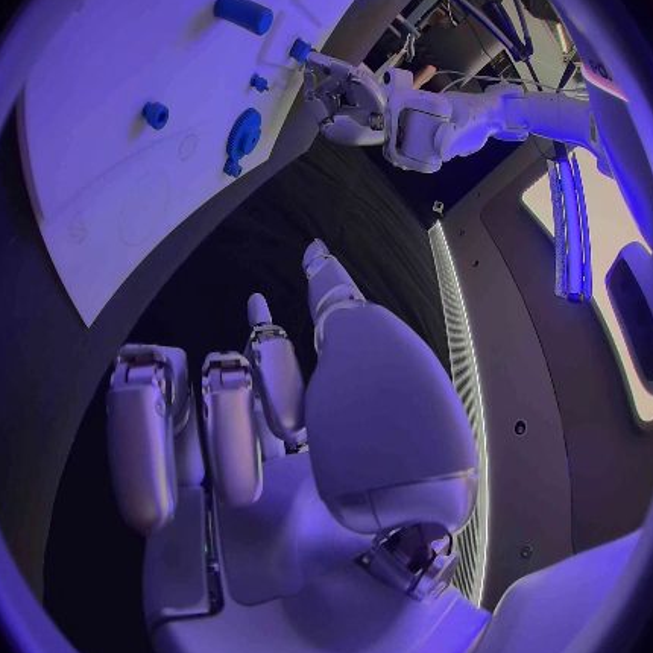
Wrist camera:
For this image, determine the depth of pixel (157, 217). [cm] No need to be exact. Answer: 16 centimetres.
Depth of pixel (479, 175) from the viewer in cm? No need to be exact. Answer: 215 centimetres.
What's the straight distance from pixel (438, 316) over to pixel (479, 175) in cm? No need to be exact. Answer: 198 centimetres.
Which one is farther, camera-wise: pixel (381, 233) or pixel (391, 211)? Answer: Pixel (391, 211).
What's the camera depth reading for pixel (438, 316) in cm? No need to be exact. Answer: 183 centimetres.
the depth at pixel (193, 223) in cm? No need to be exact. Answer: 27 centimetres.
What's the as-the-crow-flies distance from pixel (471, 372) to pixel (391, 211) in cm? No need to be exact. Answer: 152 centimetres.
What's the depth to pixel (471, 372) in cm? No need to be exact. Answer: 141 centimetres.
